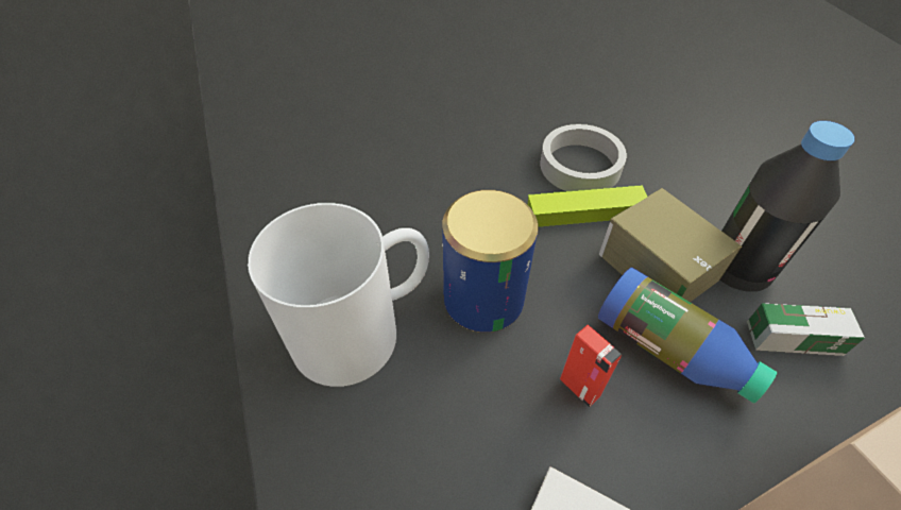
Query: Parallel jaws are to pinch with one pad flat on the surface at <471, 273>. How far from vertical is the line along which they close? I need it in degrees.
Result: Approx. 90 degrees.
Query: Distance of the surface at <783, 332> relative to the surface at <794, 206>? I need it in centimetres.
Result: Approx. 10 cm.
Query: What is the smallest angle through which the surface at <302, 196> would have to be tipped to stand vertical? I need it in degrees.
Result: Approx. 90 degrees.
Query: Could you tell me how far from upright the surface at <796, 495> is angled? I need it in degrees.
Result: Approx. 0 degrees.
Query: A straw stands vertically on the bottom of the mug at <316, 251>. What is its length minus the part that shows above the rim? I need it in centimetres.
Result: Approx. 12 cm.
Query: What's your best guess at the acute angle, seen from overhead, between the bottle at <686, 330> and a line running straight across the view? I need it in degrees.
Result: Approx. 42 degrees.
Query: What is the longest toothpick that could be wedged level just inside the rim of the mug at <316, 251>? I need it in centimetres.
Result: Approx. 9 cm.
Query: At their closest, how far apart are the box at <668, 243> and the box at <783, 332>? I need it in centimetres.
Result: Approx. 4 cm.
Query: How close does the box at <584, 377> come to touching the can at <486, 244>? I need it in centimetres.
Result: Approx. 6 cm.
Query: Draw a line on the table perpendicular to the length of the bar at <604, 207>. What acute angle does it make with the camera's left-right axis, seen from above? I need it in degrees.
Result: Approx. 84 degrees.
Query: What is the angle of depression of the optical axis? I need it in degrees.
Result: Approx. 51 degrees.
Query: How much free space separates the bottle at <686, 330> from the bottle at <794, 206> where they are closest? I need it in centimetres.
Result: Approx. 7 cm.
